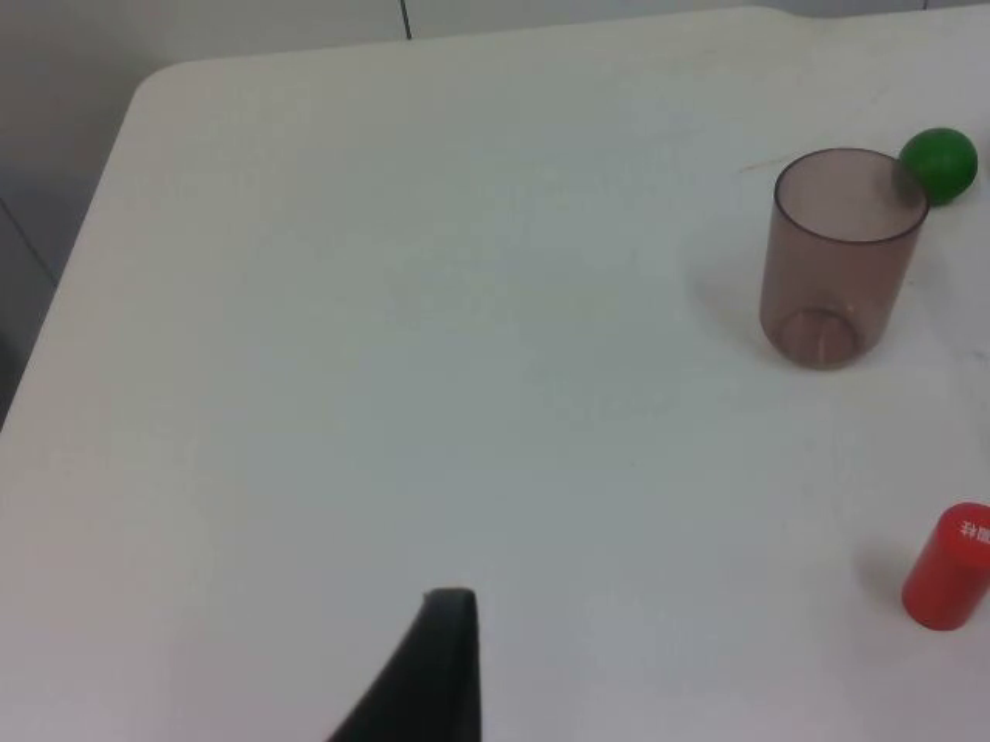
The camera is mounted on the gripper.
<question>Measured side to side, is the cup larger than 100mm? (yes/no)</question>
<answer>no</answer>
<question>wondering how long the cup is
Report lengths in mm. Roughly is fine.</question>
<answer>111mm</answer>
